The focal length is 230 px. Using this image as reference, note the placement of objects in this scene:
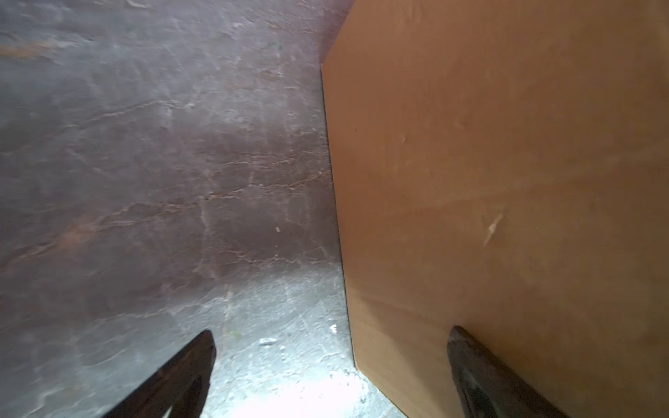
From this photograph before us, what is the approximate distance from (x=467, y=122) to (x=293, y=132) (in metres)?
0.131

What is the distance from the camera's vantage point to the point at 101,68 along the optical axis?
0.142 meters

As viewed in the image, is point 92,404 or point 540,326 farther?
point 92,404

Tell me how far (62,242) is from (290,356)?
14.3 centimetres

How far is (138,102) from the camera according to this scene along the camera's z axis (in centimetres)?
14.7

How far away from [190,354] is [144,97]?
0.149 m

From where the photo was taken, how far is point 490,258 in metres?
0.078

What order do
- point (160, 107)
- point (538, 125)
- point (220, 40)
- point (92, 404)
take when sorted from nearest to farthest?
point (538, 125), point (92, 404), point (160, 107), point (220, 40)

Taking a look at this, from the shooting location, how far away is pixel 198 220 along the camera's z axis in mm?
151

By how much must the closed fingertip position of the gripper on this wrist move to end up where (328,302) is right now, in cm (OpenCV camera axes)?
(-0.2, 1.6, 8.2)

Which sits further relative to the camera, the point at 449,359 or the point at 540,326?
the point at 449,359

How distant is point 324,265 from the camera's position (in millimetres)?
179

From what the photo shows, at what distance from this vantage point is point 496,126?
73mm

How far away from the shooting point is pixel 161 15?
0.523 ft

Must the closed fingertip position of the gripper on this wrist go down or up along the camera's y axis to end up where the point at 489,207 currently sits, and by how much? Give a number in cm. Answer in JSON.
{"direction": "up", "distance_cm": 5.1}

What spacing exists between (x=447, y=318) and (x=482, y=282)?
24 millimetres

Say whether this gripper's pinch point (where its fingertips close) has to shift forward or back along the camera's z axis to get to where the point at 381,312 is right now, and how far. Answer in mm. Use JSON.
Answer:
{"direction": "forward", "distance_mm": 45}

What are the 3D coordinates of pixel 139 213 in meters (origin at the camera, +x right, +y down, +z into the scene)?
(-0.114, 0.003, 0.139)

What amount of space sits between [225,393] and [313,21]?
0.889 ft

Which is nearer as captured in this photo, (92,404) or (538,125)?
(538,125)

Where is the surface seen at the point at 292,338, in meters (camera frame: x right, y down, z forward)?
(-0.027, 0.085, 0.162)

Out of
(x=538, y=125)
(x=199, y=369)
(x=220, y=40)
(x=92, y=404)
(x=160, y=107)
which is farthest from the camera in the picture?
(x=220, y=40)

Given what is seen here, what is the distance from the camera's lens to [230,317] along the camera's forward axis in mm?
150

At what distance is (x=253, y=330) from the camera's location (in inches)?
6.05

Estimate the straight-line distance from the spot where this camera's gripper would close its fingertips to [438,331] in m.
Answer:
0.047

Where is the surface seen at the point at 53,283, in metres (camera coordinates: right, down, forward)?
(-0.143, 0.037, 0.121)
